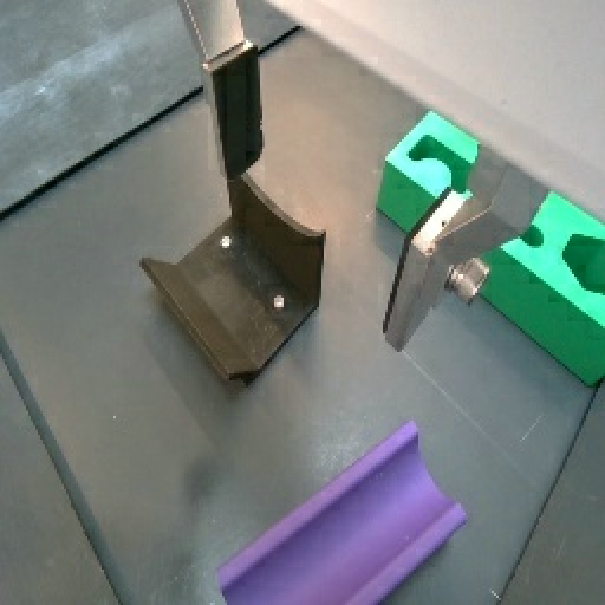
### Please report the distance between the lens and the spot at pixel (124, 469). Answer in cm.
Around 27.8 centimeters

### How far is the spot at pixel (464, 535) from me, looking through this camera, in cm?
Around 26.0 centimeters

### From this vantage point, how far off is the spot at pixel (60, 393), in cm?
Around 30.3 centimeters

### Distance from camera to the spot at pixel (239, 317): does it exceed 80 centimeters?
No

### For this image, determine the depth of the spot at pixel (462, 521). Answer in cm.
Around 23.2 centimeters

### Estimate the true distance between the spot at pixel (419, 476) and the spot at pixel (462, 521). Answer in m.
Around 0.035 meters

